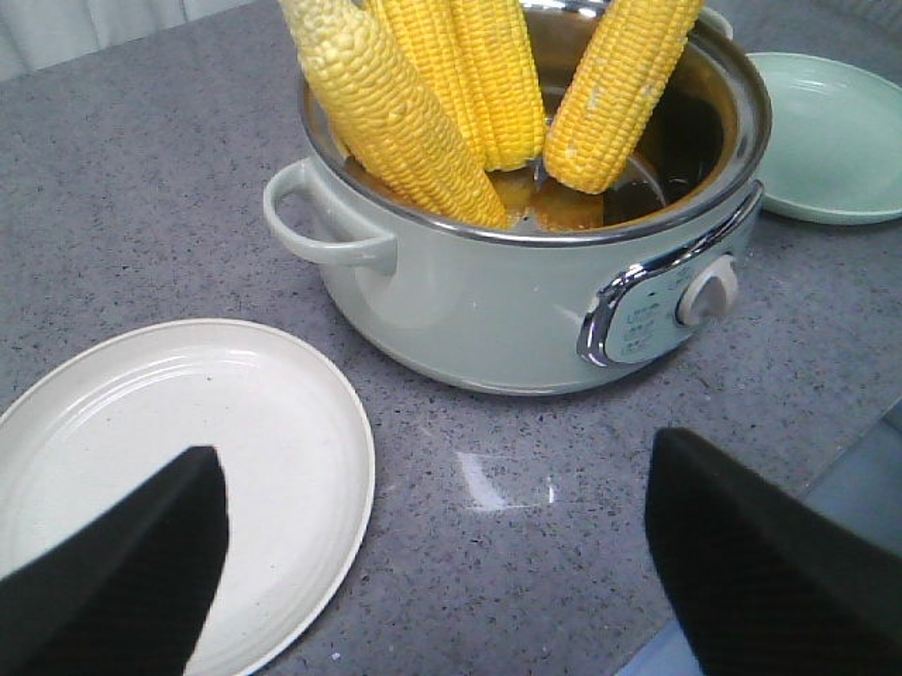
To be level with the cream plate seen at (243, 387), the gripper must still advance 24.7 centimetres.
The three-part move needed to put the fingertips on the corn seen at (637, 42) is 11.3 centimetres to the right, 6.5 centimetres up and 29.6 centimetres forward.
Measured sideways from the fingers, the position of the cream plate seen at (243, 387) is 10.4 centimetres to the left.
